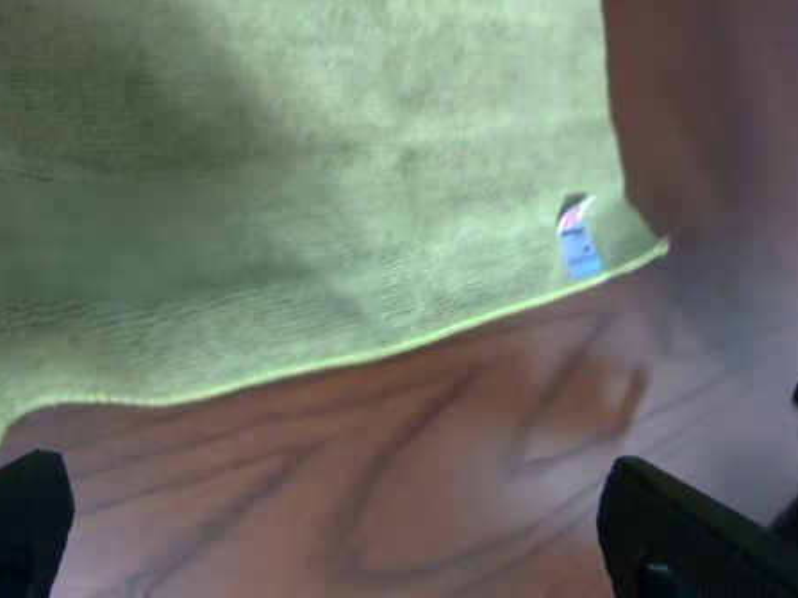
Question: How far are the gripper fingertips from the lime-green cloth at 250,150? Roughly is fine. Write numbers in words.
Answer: eleven centimetres

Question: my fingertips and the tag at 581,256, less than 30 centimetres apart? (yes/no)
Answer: yes

